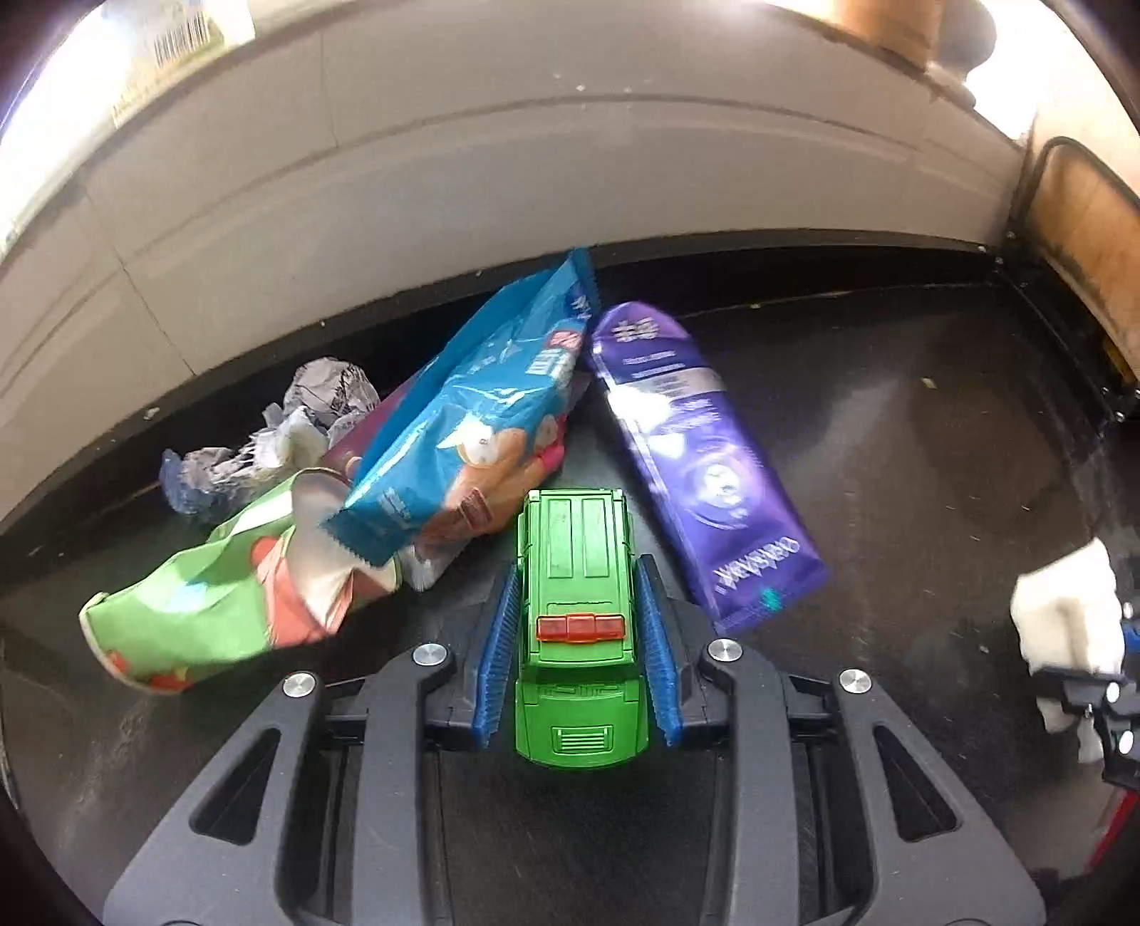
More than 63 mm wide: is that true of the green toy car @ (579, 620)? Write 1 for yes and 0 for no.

0

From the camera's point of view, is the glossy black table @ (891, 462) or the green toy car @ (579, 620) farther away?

glossy black table

